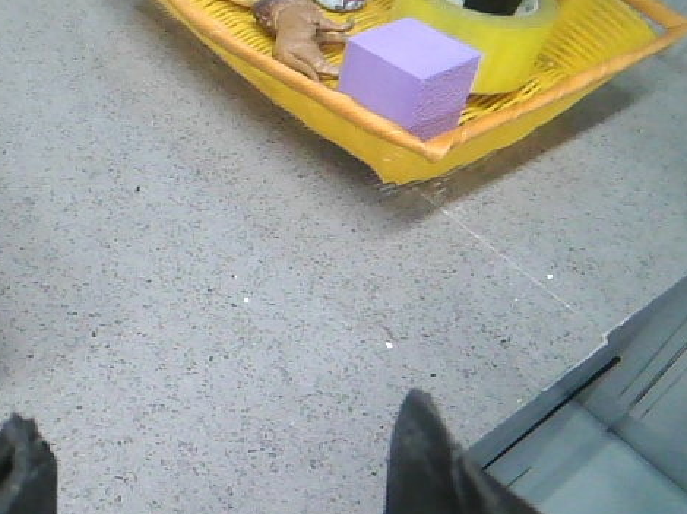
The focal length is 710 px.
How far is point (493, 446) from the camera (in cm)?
37.2
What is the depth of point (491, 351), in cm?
38.5
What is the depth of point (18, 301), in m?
0.38
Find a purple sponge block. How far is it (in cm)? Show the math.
Location: (411, 73)
Opposite edges: (349, 44), (465, 102)
Size in the image = sqrt((465 - 349)^2 + (102 - 44)^2) = 130 px
Actual size ≈ 8.3 cm
Depth = focal length * actual size / size in the image = 710 * 8.3 / 130 = 45.3 cm
